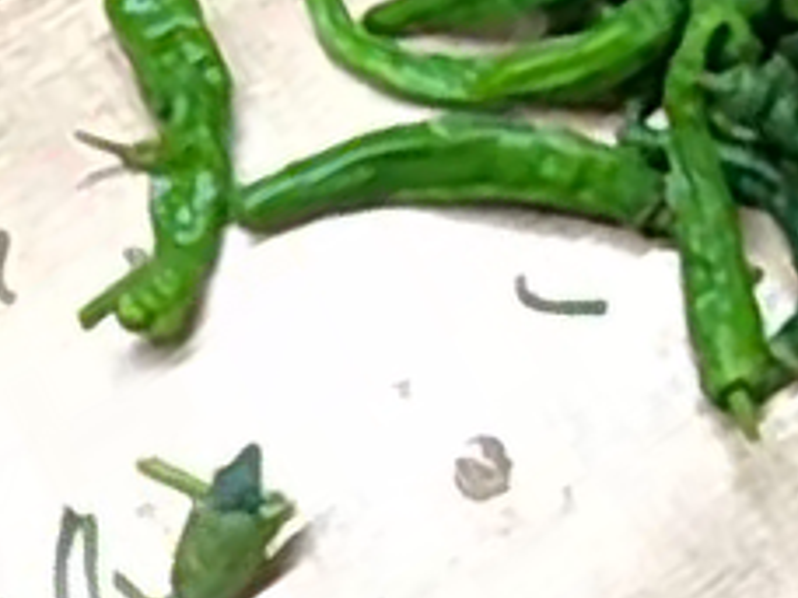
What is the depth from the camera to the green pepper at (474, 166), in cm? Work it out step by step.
Edge pixels: (236, 194), (666, 194)
Real size across the line of sight: about 12.8 cm
Apparent size = 666 - 236 = 430 px
Focal length: about 2040 px
Distance = focal length * real size / apparent size = 2040 * 12.8 / 430 = 60.7 cm
